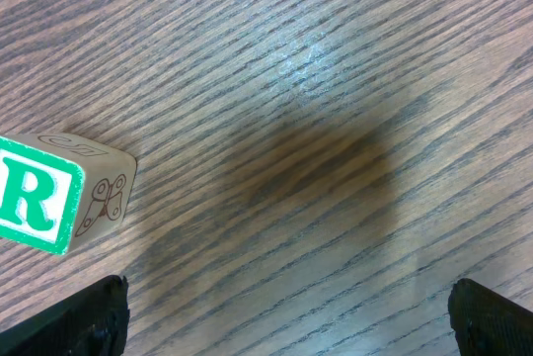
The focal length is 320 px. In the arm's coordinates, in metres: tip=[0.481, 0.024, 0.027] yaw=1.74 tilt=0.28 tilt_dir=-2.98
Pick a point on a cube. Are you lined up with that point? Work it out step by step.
Cube: at (57, 177)
Spot straight below the gripper: (296, 254)
Error right in the picture ≈ -0.069 m
Error up in the picture ≈ 0.034 m
Picture right, in the arm's axes = (cos(yaw), sin(yaw)) = (cos(1.74), sin(1.74)) = (-0.168, 0.986)
Picture up, in the arm's axes = (-sin(yaw), cos(yaw)) = (-0.986, -0.168)
Move = error right × picture right + error up × picture up = -0.069 × (-0.168, 0.986) + 0.034 × (-0.986, -0.168) = (-0.022, -0.074) m
New position = tip + move = (0.481, 0.024) + (-0.022, -0.074) = (0.459, -0.050) m
Distance to move = √((-0.022)² + (-0.074)²) = 0.077 m
Lined up (within 0.02 m)? 0.077 ≥ 0.02, so no
